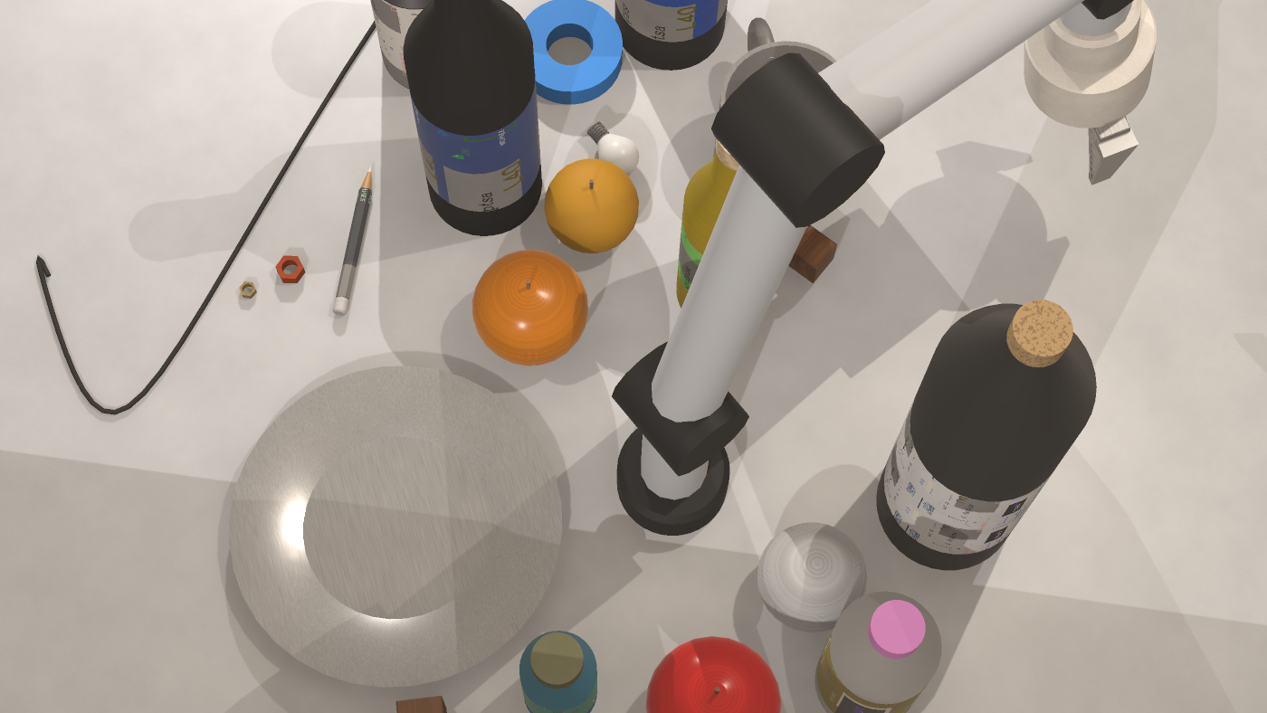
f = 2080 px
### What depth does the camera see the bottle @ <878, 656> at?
around 1.15 m

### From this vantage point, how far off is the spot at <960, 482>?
around 1.14 m

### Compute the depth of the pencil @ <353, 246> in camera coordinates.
around 1.36 m

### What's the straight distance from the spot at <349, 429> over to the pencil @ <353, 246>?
around 0.13 m

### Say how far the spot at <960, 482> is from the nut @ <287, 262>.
around 0.48 m

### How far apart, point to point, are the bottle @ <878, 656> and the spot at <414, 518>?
around 0.32 m

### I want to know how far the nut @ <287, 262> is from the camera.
around 1.36 m

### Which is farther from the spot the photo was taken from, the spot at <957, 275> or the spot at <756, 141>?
the spot at <957, 275>

